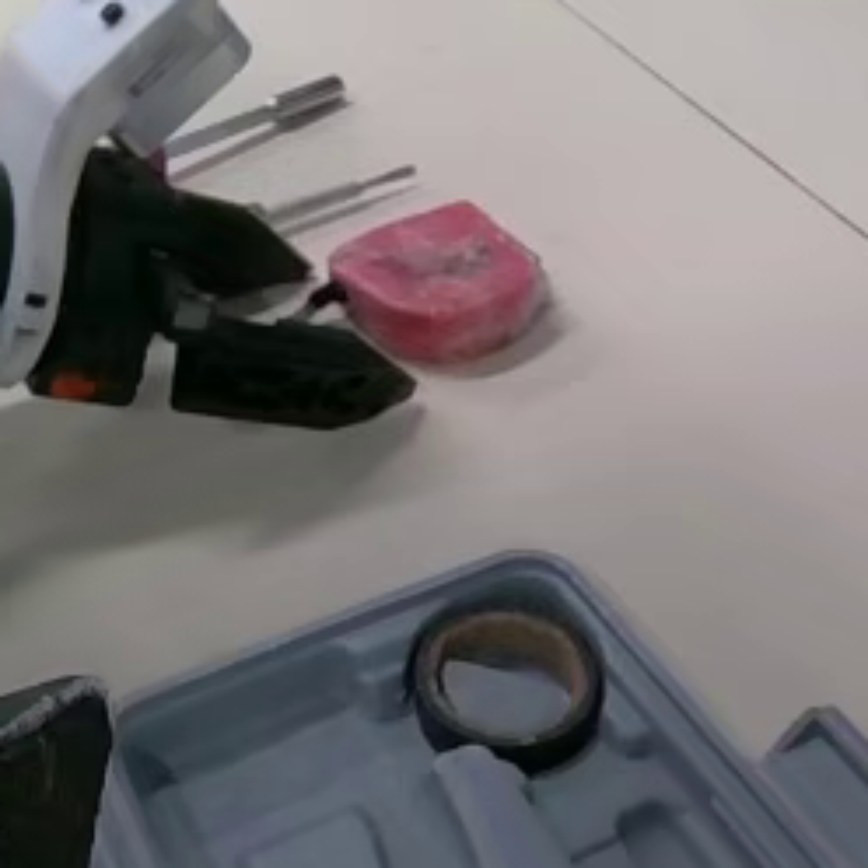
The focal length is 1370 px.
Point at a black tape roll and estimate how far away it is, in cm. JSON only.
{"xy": [509, 624], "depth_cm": 32.1}
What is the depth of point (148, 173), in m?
0.37
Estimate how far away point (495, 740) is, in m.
0.30
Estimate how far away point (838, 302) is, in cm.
43.9
